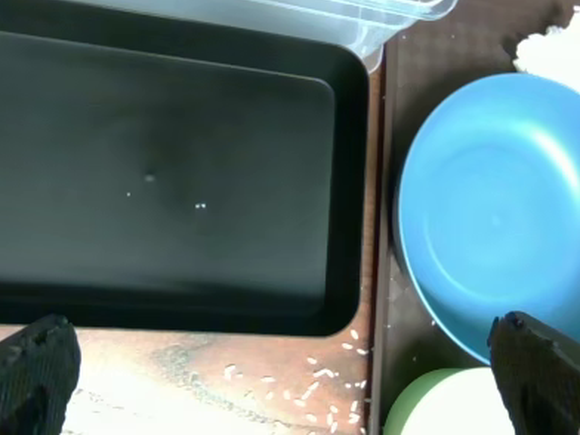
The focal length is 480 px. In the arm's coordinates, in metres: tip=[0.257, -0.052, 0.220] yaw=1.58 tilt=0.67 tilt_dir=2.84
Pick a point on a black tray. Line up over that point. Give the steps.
Black tray: pixel (132, 169)
Where the gripper would land: (196, 281)
Offset right in the image ~ -0.043 m
Offset up in the image ~ 0.071 m
Image right, in the arm's axes = (cos(yaw), sin(yaw)) = (cos(1.58), sin(1.58)) = (-0.009, 1.000)
Image up, in the arm's axes = (-sin(yaw), cos(yaw)) = (-1.000, -0.009)
Move = offset right * image right + offset up * image up = -0.043 * (-0.009, 1.000) + 0.071 * (-1.000, -0.009) = (-0.071, -0.044) m
Target = tip + move = (0.257, -0.052) + (-0.071, -0.044) = (0.186, -0.096) m
Distance to move = sqrt((-0.071)**2 + (-0.044)**2) = 0.084 m
Lined up before the move (within 0.02 m)? 0.084 >= 0.02, so no
